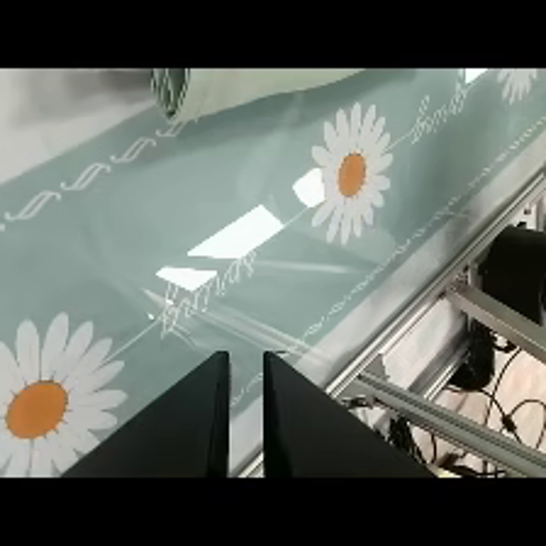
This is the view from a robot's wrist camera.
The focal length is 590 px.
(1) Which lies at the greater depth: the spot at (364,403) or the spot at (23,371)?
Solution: The spot at (364,403).
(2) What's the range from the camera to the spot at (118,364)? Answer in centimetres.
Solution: 38.1 centimeters.
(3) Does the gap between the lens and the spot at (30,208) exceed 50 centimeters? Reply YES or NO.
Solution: NO.
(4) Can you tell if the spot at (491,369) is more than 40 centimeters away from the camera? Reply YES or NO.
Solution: YES.
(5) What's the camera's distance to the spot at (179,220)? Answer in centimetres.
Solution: 38.5 centimeters.
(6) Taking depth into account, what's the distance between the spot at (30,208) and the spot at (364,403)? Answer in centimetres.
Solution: 36.9 centimeters.
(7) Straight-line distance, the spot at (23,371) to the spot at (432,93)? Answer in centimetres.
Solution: 44.6 centimeters.
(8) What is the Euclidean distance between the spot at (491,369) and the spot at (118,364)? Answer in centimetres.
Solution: 56.6 centimeters.
